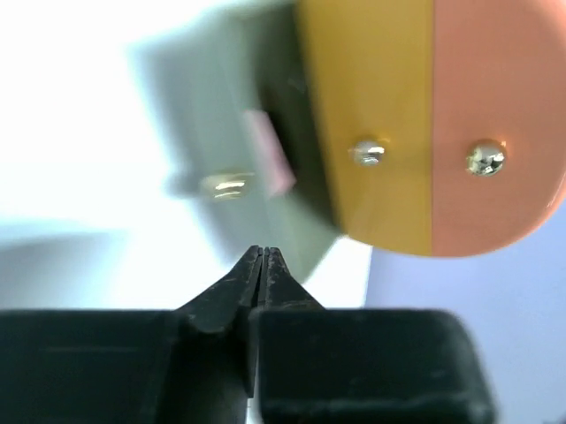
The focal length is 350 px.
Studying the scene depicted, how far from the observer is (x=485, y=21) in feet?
0.581

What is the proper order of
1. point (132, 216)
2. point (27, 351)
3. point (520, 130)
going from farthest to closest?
point (132, 216) > point (520, 130) > point (27, 351)

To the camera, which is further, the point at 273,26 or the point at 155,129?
the point at 155,129

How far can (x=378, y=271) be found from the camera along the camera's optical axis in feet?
2.337

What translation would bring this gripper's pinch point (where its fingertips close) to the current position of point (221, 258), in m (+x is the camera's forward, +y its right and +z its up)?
(0.193, -0.049, -0.026)

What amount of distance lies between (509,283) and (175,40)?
62.0cm

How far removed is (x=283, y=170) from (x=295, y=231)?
5.9 centimetres

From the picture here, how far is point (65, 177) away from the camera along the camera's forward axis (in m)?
0.218

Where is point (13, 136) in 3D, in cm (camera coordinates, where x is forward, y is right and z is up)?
(19.3, -14.8, 4.4)

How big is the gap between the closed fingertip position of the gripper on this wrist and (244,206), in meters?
0.135

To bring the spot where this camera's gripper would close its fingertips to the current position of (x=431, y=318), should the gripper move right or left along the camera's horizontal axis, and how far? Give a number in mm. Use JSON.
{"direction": "right", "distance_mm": 23}

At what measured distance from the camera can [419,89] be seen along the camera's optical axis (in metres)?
0.214

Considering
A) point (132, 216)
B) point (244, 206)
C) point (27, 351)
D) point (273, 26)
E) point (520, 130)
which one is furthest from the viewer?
point (244, 206)

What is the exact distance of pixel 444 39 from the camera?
0.626 ft

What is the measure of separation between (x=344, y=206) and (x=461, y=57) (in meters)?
0.152

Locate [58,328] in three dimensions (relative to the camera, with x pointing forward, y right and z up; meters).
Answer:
(0.042, -0.027, -0.014)

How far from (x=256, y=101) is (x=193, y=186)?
89mm

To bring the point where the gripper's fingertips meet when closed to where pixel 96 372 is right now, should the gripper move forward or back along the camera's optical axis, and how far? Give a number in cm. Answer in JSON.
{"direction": "back", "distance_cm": 10.6}

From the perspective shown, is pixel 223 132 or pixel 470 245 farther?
pixel 470 245

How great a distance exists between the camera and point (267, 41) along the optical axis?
0.816ft

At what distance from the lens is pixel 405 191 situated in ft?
0.875

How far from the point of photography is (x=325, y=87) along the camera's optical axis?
24.8cm

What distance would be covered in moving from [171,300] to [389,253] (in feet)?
2.170

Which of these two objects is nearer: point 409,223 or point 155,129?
point 155,129

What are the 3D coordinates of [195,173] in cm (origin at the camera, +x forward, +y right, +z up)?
(29.8, -7.0, 3.6)

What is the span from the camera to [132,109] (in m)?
0.244

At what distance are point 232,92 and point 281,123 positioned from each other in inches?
3.79
